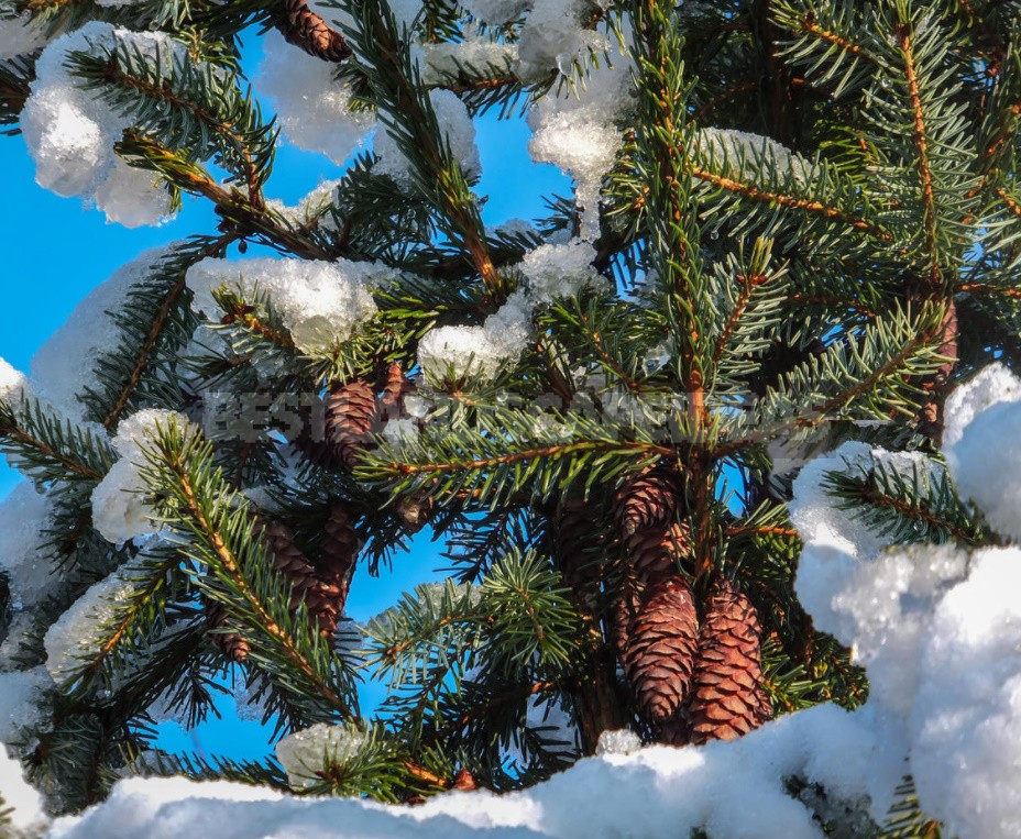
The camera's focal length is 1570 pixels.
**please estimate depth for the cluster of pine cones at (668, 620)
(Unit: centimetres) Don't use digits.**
Seventy-two centimetres.

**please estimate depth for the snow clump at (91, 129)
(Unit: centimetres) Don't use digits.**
Eighty centimetres.

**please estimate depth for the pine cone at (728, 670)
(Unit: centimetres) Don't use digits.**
Seventy-one centimetres.

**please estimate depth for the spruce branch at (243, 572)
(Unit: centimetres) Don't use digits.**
Seventy centimetres.

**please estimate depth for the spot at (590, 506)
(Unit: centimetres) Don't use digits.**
Eighty-one centimetres.

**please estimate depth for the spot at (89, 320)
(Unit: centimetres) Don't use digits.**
Ninety-two centimetres.

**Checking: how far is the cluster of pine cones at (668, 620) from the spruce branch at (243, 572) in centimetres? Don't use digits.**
Nineteen centimetres.

